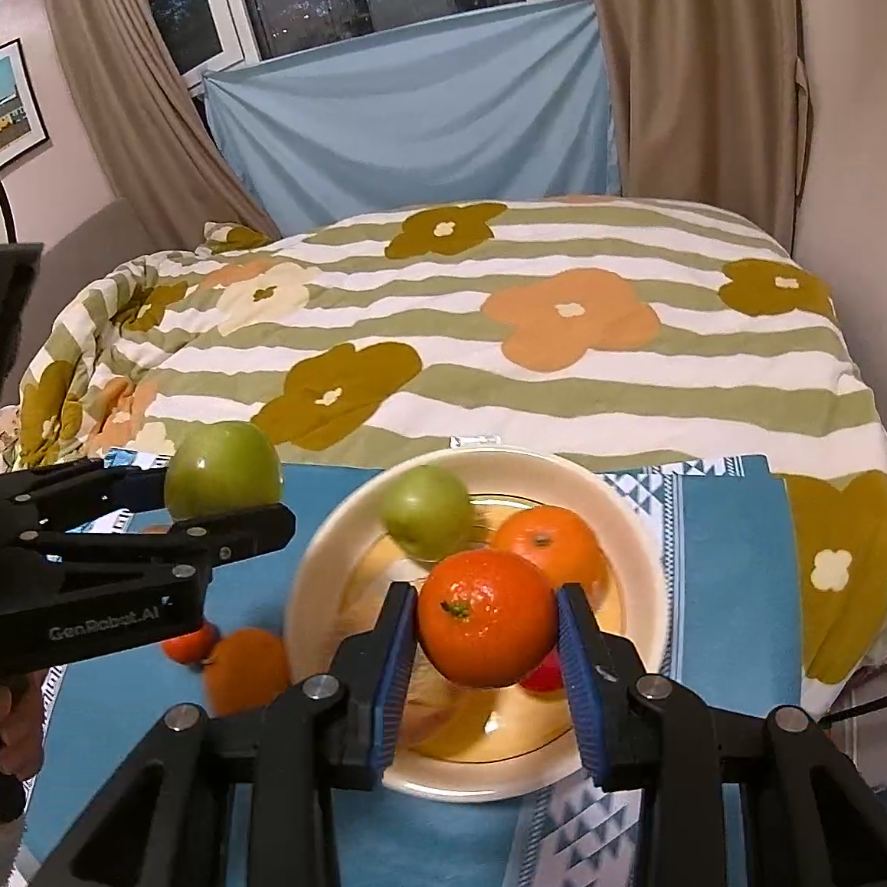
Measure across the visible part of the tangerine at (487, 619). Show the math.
True size ≈ 3.4 cm
Edge pixels: (487, 548), (487, 688)
Size in the image = 688 - 548 = 140 px
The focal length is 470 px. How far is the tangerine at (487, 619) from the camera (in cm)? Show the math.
Distance from the camera = focal length * true size / size in the image = 470 * 3.4 / 140 = 11.4 cm
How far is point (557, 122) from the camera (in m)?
1.06
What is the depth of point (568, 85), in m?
0.96
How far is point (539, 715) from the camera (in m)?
0.21
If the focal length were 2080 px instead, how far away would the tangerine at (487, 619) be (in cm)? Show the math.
Distance from the camera = focal length * true size / size in the image = 2080 * 3.4 / 140 = 50.5 cm
